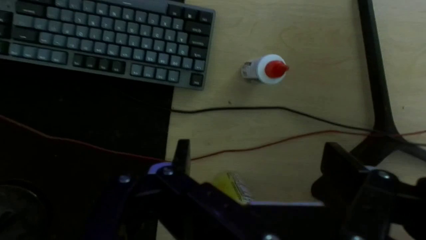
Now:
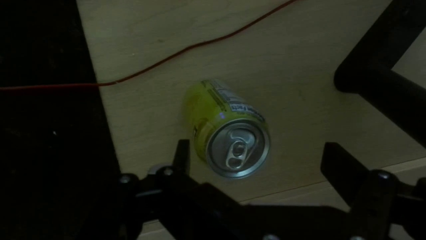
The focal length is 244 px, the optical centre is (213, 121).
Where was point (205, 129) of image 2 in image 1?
hidden
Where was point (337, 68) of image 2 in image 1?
[314, 182]
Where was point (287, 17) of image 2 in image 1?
[286, 145]
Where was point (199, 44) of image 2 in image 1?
[231, 150]
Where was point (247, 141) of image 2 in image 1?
hidden
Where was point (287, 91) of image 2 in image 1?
[279, 189]
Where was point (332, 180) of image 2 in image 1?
on the gripper
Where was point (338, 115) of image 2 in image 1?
hidden
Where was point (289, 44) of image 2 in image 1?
[285, 161]
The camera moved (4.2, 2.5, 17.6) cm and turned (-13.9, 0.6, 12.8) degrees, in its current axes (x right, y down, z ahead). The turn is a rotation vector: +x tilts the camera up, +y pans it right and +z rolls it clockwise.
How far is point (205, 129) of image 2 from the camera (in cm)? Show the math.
Match in image 1: hidden, so can't triangulate
Estimated depth ≈ 19.3 cm
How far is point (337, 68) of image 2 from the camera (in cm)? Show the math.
Match in image 1: (314, 182)
Lens distortion: small
Without the rotation = (314, 182) rotated by (13.9, -0.6, -12.8) degrees = (313, 99)
Parallax in y = 99 − 68 = 31 px
Pixels from centre = 99 − 121 = -22 px
Depth = (focal length × move down − pixels from centre × move ahead) / parallax = (244 × 2.5 − (-22) × 17.6) / 31 = (610 − (-387.2)) / 31 = 997.2 / 31 = 32.2 cm
